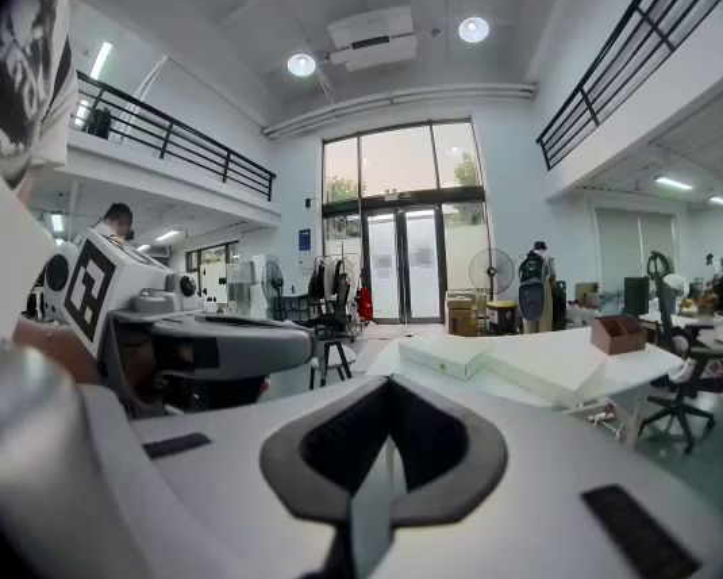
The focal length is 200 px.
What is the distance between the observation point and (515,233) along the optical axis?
291.9cm

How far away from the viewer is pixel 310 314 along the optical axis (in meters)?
4.137

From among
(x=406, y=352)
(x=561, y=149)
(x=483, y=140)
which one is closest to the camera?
(x=406, y=352)

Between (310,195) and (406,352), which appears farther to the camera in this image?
(310,195)

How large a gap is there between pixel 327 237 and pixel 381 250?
1.278 metres

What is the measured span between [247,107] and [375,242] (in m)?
4.165

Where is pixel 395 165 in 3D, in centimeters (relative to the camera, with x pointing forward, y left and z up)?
(380.9, -66.7, 261.9)

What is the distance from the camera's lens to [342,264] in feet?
12.240

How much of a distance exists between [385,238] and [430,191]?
4.317 feet

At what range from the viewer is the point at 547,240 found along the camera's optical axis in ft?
8.836

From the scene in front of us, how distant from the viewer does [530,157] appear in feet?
8.535

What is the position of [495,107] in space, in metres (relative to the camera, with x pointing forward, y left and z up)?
(2.684, -2.667, 3.753)

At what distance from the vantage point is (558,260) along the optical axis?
265.0 centimetres

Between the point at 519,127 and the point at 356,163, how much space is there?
3.610 m

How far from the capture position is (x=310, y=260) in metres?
4.237

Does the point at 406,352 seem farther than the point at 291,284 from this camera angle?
No

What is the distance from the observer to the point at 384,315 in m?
4.175

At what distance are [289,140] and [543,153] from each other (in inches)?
224.55

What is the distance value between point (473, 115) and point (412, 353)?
4.808 m

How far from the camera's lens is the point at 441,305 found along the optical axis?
3.754 m

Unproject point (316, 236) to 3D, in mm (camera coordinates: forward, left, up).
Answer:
(4209, 958, 1115)

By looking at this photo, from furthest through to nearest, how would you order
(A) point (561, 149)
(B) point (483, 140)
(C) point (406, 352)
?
(B) point (483, 140) > (A) point (561, 149) > (C) point (406, 352)
